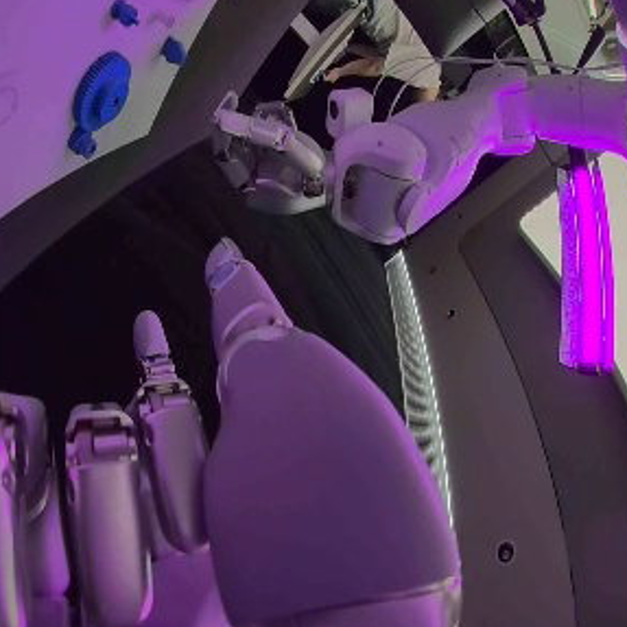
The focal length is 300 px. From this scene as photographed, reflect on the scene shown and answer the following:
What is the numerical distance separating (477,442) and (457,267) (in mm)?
1202

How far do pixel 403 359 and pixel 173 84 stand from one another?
2.10 meters

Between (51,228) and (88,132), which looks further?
(51,228)

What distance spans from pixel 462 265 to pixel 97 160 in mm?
2482

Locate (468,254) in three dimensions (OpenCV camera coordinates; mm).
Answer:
(1267, -406, 2302)

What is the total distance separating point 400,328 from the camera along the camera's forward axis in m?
2.39

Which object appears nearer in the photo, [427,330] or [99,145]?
[99,145]

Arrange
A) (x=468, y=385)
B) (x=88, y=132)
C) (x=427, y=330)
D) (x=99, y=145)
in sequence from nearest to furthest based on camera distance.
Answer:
(x=88, y=132) → (x=99, y=145) → (x=468, y=385) → (x=427, y=330)

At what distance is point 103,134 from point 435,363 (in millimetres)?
2079

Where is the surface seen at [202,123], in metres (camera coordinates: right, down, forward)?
(-0.222, -0.346, 0.580)

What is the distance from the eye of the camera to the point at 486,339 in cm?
179.3

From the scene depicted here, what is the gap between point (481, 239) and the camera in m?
2.27

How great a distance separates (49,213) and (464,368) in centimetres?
204.3

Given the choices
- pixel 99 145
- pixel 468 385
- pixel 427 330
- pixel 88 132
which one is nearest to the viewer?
pixel 88 132

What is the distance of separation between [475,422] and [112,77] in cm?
186.0

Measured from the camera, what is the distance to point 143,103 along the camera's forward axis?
0.922 feet

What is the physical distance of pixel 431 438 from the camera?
1.67m

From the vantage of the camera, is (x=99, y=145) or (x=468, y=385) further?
(x=468, y=385)

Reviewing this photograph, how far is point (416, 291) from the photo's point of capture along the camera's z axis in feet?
8.30

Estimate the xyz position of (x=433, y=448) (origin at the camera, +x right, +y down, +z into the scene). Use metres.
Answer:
(0.729, 0.593, 1.613)

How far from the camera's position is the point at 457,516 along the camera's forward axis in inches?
51.60

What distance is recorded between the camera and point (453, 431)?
63.61 inches

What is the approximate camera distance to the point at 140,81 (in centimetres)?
24.8
